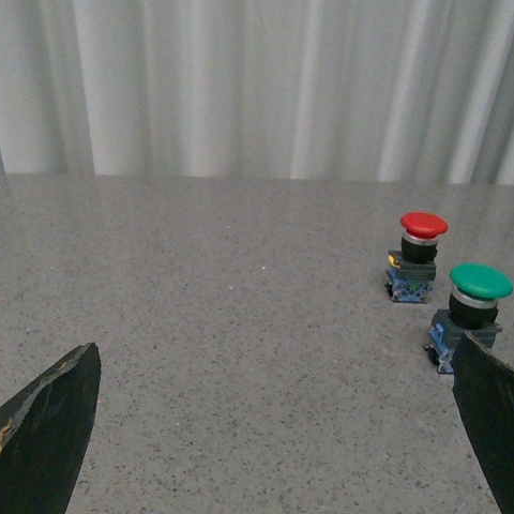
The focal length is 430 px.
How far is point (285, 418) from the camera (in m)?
0.273
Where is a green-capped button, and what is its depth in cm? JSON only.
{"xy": [479, 281], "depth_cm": 27.9}
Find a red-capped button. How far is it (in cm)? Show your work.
Location: (424, 225)
Edge pixels: (403, 225), (447, 225)
Size in the image = 447 - 403 = 44 px
True size: about 3.5 cm
Distance from the camera = focal length * true size / size in the image = 430 * 3.5 / 44 = 34.2 cm
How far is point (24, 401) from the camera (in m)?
0.075
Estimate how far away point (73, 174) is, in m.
0.701
